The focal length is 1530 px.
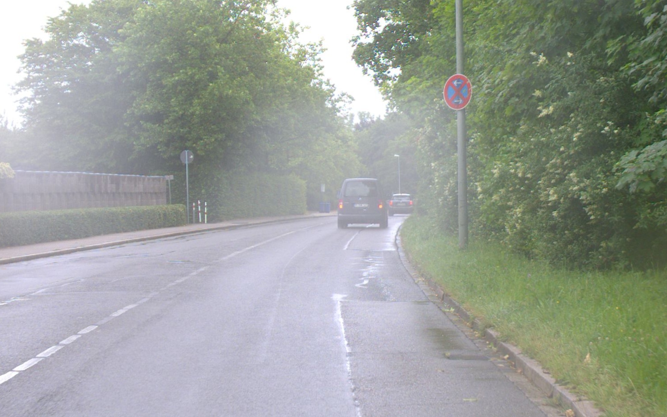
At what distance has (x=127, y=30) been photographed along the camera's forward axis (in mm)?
76619

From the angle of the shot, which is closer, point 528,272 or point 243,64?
point 528,272

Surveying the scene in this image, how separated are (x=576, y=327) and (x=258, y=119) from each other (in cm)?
6061

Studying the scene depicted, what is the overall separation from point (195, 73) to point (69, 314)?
179 feet

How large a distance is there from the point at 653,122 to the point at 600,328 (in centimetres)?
628

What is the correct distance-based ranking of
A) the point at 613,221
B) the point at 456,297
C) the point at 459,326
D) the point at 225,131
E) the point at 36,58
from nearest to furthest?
the point at 459,326 → the point at 613,221 → the point at 456,297 → the point at 225,131 → the point at 36,58

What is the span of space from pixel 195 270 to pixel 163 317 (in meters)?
9.36

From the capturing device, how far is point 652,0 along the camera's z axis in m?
16.9

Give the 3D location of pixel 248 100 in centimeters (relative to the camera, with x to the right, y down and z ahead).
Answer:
(-401, -506, 7219)

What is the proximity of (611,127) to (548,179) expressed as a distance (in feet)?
4.57

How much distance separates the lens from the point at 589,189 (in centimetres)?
1776

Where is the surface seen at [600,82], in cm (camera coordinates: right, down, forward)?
(329, -155, 1891)

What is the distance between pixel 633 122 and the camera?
1840cm

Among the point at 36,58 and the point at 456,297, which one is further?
the point at 36,58

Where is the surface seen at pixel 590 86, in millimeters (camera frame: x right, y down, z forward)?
(3077, -1450, 18354)

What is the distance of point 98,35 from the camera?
77.8 metres

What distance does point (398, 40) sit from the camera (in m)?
51.0

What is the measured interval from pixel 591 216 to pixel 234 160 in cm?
5769

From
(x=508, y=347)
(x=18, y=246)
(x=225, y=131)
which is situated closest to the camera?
(x=508, y=347)

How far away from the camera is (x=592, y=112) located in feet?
59.8

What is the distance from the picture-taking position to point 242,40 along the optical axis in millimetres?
75845

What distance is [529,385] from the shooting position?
11582 mm

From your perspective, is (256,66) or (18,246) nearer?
(18,246)
